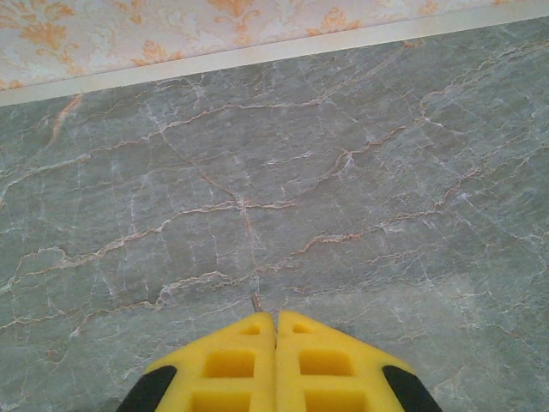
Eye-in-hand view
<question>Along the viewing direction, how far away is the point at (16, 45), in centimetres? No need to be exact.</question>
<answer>25</answer>
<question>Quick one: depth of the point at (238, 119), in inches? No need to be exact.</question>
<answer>9</answer>
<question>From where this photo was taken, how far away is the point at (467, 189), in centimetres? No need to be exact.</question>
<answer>18</answer>
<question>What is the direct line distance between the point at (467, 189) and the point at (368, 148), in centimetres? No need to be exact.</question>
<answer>6</answer>
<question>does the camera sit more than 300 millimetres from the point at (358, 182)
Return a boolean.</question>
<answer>False</answer>
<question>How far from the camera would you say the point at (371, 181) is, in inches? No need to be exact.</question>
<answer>7</answer>
